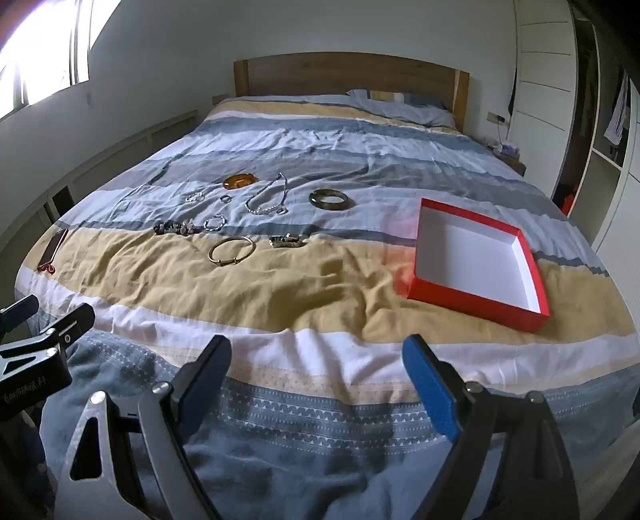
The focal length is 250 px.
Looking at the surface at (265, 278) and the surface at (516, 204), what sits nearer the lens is the surface at (265, 278).
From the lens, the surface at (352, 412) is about 18 cm away.
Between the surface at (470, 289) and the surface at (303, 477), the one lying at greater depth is the surface at (470, 289).
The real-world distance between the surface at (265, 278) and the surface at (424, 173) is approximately 52 cm.
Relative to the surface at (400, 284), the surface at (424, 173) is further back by 28 cm.
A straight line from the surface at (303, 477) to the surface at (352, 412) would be 7 cm long.
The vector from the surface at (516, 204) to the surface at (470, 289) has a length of 41 cm.
